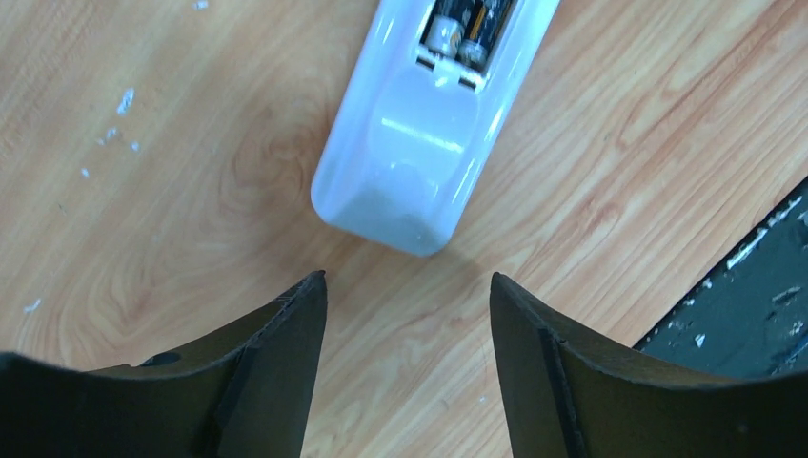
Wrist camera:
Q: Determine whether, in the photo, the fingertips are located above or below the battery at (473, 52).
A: Below
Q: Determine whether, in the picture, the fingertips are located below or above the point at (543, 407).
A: Above
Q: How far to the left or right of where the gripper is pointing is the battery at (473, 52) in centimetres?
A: Right 2.0cm
